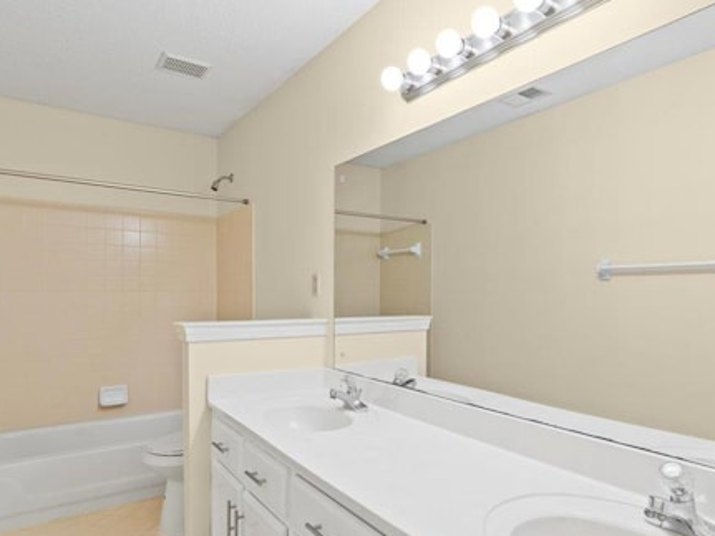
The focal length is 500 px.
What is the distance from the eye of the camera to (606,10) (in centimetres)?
118

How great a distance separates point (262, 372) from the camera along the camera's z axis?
2.23 m

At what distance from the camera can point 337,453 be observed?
1.36 metres

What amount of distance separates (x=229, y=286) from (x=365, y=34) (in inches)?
81.8

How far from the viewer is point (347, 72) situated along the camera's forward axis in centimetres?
226

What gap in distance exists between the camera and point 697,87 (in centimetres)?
97

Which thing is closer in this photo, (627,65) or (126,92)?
(627,65)

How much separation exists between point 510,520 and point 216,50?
2388 millimetres

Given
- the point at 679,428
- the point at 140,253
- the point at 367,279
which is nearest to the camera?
the point at 679,428

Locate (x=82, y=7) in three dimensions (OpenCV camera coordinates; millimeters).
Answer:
(-1108, -1059, 2184)

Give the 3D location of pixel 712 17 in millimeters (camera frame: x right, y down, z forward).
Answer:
(726, -512, 965)

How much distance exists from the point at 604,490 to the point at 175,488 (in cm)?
220

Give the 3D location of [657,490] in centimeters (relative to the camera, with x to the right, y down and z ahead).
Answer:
(62, 46, 98)

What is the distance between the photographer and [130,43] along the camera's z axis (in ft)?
8.14

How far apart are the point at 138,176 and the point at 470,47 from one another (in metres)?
2.80

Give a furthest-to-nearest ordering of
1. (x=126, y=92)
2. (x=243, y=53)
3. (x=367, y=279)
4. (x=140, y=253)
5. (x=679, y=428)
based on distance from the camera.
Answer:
1. (x=140, y=253)
2. (x=126, y=92)
3. (x=243, y=53)
4. (x=367, y=279)
5. (x=679, y=428)

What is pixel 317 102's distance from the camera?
2.50 metres

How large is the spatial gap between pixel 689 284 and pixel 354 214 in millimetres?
1378

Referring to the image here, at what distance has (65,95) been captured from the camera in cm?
316

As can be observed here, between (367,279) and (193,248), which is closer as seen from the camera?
(367,279)

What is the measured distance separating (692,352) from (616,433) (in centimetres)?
26

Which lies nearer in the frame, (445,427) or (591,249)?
(591,249)

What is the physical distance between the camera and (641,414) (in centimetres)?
107
